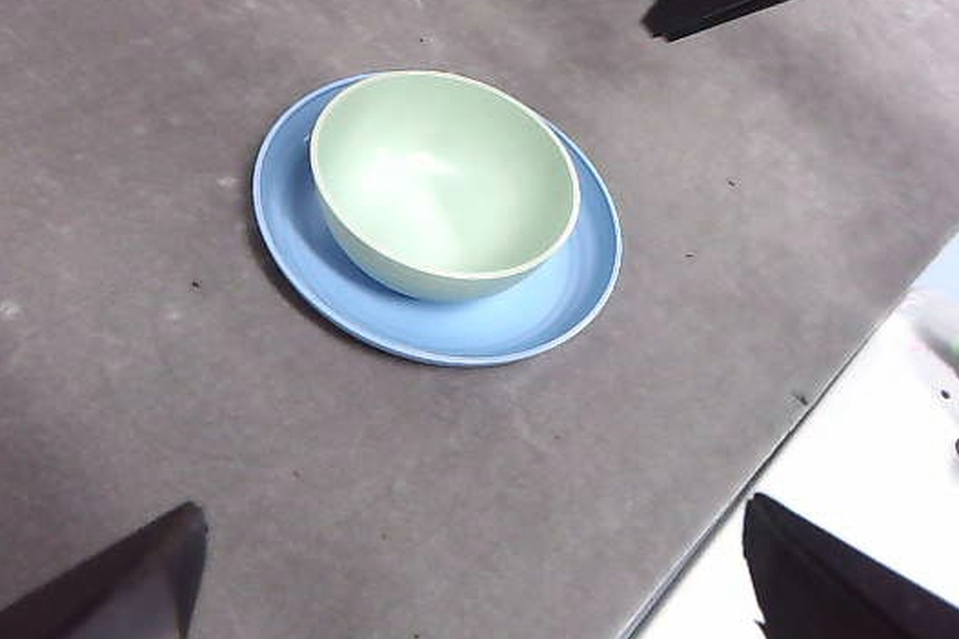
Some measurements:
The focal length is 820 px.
the green bowl at <446, 181> less than 60 cm from the end effector fingertips
Yes or no?
yes
What is the fingertip distance to the blue plate at <519, 323> (cm)?
The gap is 31.0 cm.
